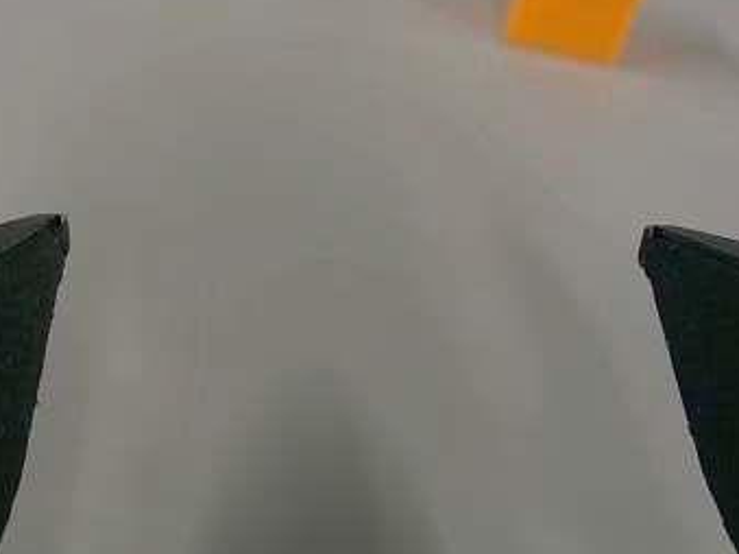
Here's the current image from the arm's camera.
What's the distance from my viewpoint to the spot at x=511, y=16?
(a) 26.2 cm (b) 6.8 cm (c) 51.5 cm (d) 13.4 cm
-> a
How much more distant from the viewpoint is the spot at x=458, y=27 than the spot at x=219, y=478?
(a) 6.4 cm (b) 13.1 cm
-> b
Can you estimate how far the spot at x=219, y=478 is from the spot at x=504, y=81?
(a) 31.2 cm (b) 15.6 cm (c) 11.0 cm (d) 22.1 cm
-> b
